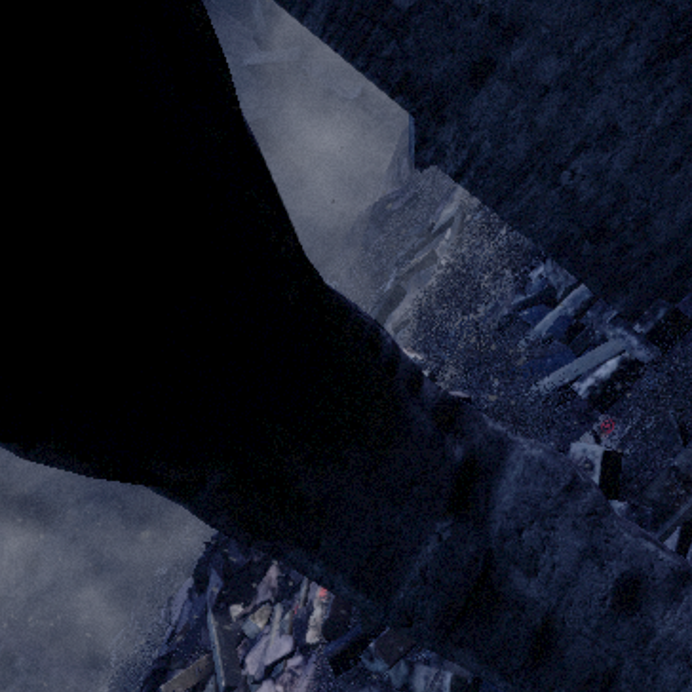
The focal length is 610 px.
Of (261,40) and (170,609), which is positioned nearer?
(170,609)

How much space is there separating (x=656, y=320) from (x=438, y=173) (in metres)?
8.16

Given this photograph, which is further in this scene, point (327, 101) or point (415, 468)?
point (327, 101)

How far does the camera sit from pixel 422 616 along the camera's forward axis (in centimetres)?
212

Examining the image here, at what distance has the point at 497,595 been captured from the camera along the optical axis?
2275 mm

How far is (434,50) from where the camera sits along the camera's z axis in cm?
416

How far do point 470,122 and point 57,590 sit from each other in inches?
506

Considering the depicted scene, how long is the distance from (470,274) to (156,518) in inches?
375

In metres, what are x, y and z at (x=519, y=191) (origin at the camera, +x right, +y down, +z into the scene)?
(1.20, -1.11, 4.59)

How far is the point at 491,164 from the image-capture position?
4500 mm

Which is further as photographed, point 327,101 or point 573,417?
point 327,101

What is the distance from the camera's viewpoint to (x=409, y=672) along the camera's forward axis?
13.9 ft

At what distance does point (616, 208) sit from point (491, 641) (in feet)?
11.2

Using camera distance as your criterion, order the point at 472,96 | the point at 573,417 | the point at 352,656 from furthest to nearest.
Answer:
the point at 573,417 > the point at 352,656 > the point at 472,96

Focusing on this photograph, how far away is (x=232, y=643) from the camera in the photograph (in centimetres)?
716

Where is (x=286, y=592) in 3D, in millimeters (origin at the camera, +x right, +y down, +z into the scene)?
(-750, 2899, 7189)

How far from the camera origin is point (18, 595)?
1221 cm

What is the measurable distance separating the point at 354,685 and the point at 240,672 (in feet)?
7.91

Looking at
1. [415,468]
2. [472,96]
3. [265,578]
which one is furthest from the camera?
[265,578]

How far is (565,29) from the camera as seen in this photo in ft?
13.7

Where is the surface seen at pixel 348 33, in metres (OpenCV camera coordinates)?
(-0.01, -2.09, 4.09)

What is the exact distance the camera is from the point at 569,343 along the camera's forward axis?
5.63 metres

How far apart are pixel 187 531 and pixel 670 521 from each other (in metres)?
10.6
